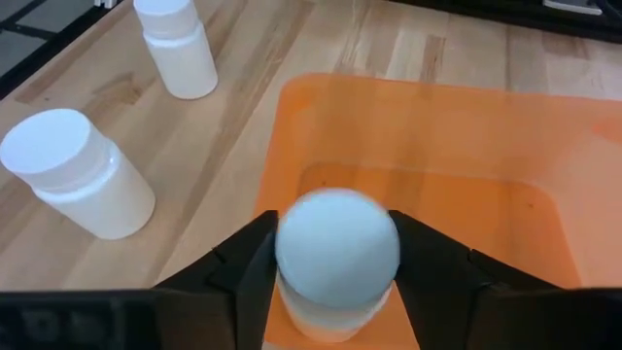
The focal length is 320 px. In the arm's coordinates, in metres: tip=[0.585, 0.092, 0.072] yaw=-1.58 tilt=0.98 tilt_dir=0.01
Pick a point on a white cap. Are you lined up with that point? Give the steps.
White cap: at (54, 147)
Going straight down, the gripper lands at: (338, 230)
Gap right in the image ~ -0.119 m
Gap up in the image ~ 0.038 m
Image right, in the arm's axes = (cos(yaw), sin(yaw)) = (cos(-1.58), sin(-1.58)) = (-0.009, -1.000)
Image up, in the arm's axes = (-sin(yaw), cos(yaw)) = (1.000, -0.009)
Move = gap right * image right + gap up * image up = -0.119 * (-0.009, -1.000) + 0.038 * (1.000, -0.009) = (0.039, 0.119) m
New position = tip + move = (0.585, 0.092) + (0.039, 0.119) = (0.624, 0.211) m
Distance to move = sqrt(0.039**2 + 0.119**2) = 0.125 m
Lined up (within 0.02 m)? 0.125 >= 0.02, so no
